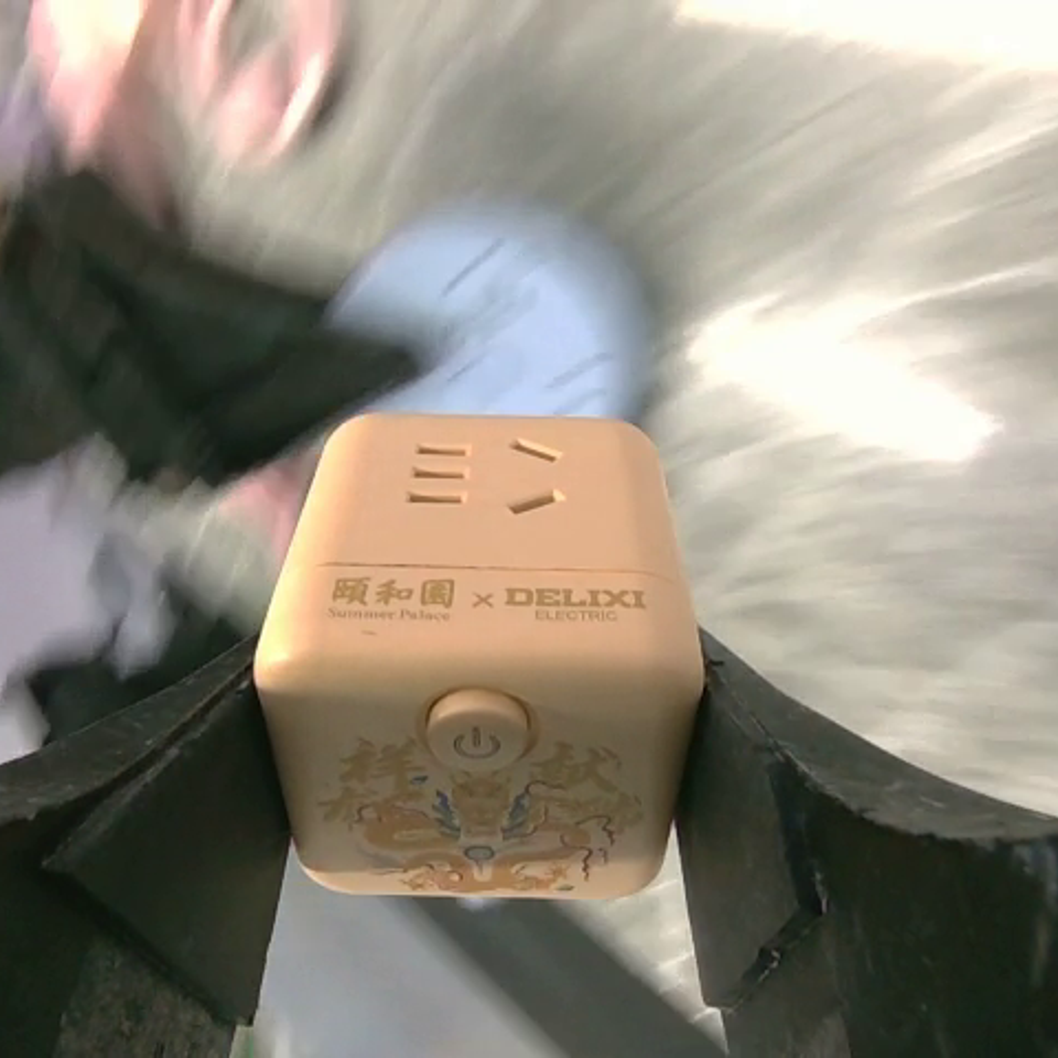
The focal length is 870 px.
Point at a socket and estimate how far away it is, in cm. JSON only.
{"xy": [479, 655], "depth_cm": 10.3}
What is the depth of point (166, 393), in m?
0.252
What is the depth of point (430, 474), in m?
0.129
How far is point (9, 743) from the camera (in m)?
0.501
